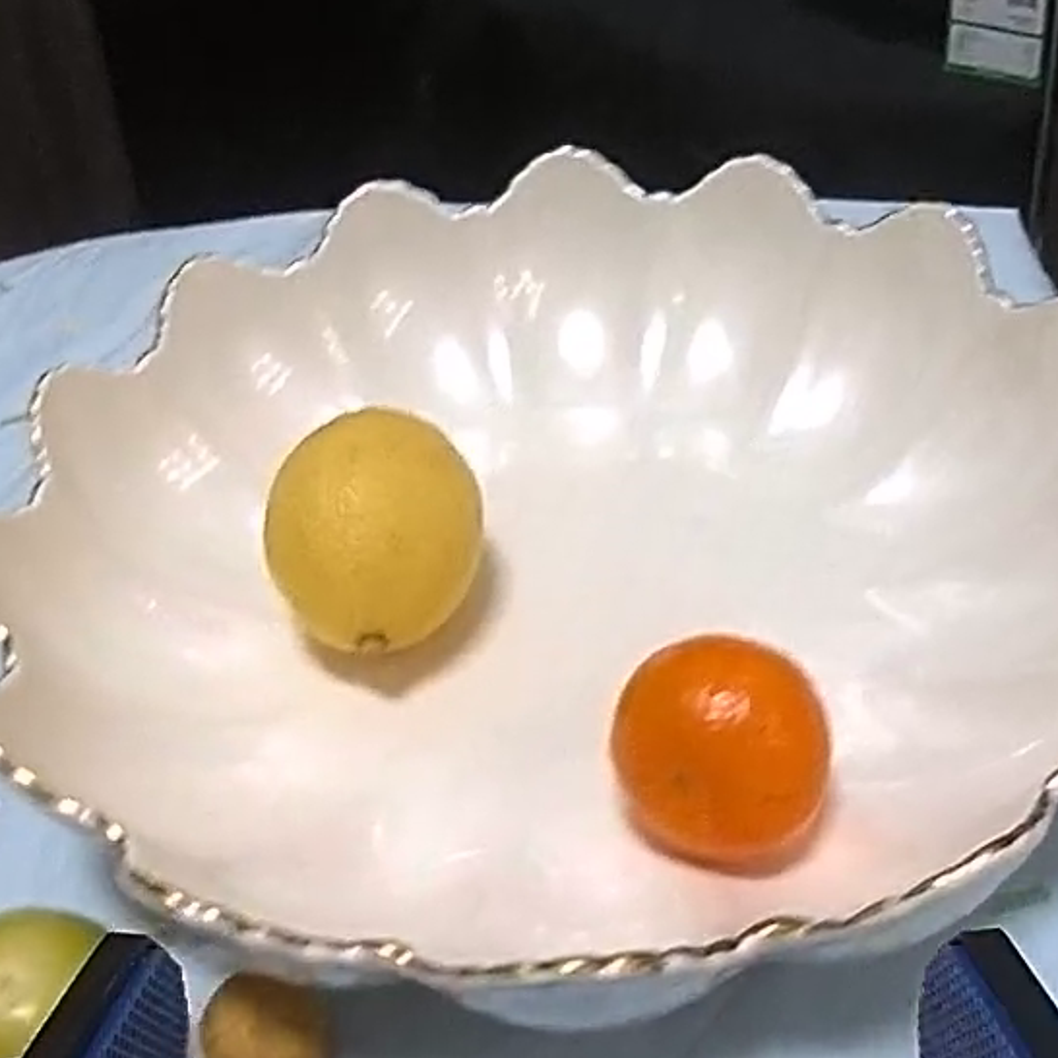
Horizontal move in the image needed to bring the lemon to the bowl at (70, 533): left.
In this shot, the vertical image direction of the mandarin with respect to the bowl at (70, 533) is down.
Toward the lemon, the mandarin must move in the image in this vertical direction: up.
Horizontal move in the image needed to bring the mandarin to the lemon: left.
